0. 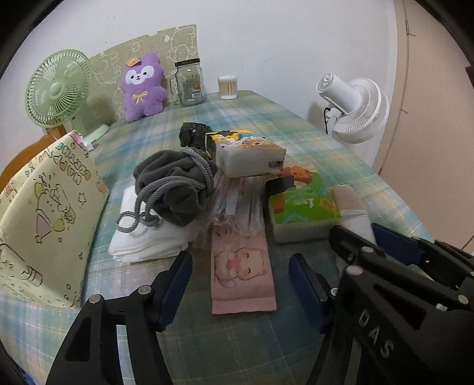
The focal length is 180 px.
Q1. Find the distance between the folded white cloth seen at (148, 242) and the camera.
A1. 11.4 cm

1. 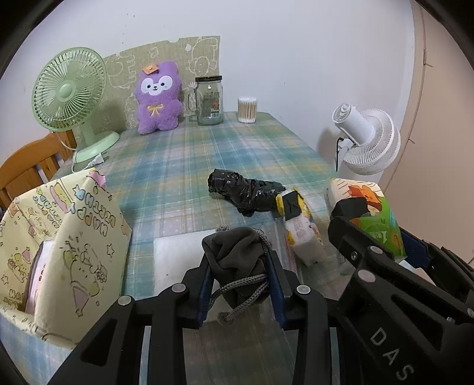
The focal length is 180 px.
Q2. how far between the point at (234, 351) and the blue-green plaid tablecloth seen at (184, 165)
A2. 28.7 cm

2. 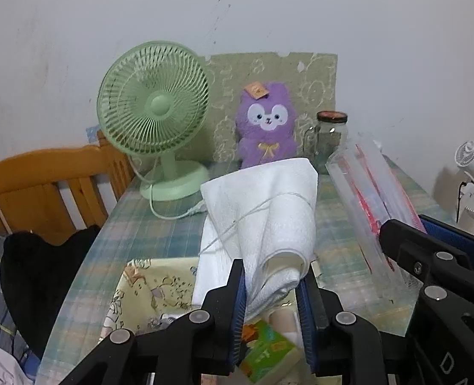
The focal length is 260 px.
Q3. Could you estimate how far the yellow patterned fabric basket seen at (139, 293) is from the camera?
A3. 25.0 cm

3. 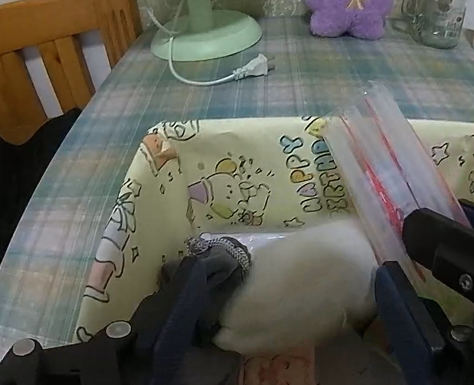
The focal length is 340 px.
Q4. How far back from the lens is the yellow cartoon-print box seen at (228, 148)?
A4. 18.0 cm

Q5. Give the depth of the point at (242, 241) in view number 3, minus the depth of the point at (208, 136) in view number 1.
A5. -18.1 cm

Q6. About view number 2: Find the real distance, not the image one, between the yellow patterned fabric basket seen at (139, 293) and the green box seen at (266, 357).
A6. 14.5 cm

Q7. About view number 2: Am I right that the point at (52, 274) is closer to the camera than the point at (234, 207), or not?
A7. no

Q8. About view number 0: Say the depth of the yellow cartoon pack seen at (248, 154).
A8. 12.9 cm

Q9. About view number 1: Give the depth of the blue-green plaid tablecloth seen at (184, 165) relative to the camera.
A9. 30.8 cm

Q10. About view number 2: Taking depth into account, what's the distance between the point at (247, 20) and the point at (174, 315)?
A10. 60.9 cm

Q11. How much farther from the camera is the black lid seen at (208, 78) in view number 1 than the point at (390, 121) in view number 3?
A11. 24.1 cm

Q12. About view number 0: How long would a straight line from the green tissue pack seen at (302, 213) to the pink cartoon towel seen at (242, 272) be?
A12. 5.7 cm

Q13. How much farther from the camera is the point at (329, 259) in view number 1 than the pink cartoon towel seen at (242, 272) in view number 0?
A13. 6.7 cm

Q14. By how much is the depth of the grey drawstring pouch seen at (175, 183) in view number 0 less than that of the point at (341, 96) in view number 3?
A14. 25.4 cm

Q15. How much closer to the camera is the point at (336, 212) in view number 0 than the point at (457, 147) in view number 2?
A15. 54.8 cm

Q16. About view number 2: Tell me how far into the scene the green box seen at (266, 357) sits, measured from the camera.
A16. 19.8 cm

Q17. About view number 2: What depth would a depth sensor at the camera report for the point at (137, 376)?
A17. 6.0 cm

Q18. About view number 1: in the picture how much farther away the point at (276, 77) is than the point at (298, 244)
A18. 35.3 cm

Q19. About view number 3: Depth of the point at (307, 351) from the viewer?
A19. 16.6 cm

